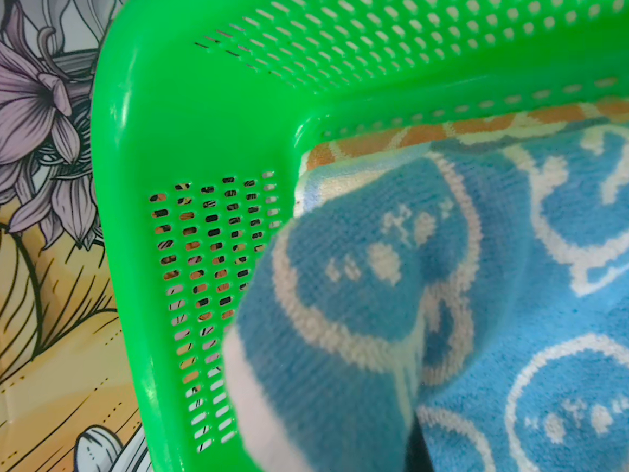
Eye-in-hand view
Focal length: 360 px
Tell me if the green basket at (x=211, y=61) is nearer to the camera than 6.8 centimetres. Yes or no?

No.

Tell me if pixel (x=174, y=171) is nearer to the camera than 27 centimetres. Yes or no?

Yes.

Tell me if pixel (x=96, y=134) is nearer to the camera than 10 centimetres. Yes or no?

No.

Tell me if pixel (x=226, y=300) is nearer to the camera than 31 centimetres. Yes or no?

Yes.

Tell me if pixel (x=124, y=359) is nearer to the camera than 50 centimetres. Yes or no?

Yes.

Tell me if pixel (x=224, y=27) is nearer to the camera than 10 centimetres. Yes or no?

No.

